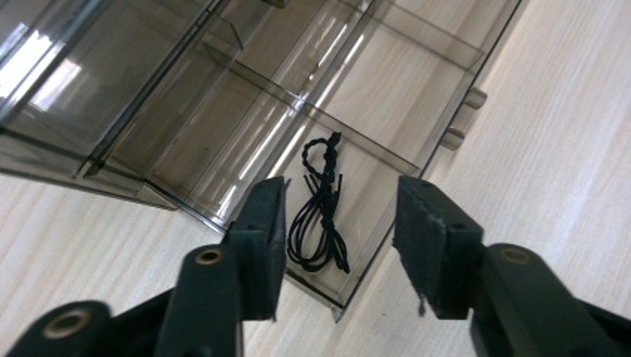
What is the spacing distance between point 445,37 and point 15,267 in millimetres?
271

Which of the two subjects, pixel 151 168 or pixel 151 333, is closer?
pixel 151 333

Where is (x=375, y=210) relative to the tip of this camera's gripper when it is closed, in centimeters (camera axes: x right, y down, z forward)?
(2.2, 0.9, 5.6)

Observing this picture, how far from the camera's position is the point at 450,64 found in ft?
0.602

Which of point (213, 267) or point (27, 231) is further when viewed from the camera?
point (27, 231)

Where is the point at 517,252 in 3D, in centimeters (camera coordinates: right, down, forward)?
(4.3, 1.6, 6.8)

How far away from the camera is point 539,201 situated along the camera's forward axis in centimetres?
16.7

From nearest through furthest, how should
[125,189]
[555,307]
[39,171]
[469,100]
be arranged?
[555,307] < [39,171] < [125,189] < [469,100]

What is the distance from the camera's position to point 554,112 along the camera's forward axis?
0.176 m

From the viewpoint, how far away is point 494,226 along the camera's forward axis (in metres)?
0.165

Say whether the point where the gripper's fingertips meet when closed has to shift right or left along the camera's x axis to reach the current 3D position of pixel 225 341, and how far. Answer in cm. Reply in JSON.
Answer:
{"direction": "left", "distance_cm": 2.3}

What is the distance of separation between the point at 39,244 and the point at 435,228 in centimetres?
20.6

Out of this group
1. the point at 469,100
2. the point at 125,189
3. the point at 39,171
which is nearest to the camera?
the point at 39,171

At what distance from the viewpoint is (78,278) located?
170 millimetres

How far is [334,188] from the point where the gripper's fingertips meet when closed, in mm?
59

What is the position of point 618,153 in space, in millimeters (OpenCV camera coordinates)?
(160, -13, 170)

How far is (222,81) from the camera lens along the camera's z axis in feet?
0.607

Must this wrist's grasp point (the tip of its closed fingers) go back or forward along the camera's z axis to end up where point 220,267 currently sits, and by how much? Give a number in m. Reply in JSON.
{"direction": "back", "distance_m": 0.048}

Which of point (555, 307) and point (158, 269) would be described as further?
point (158, 269)

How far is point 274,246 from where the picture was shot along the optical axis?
0.074 metres

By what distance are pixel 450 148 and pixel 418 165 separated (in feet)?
0.064

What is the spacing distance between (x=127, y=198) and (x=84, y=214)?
7.1cm

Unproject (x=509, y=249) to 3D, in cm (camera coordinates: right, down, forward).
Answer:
(4.2, 1.5, 6.9)

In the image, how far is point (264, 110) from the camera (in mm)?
182

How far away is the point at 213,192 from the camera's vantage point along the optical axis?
17.4 centimetres

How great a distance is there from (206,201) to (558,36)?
0.220m

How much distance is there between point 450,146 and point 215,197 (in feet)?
0.406
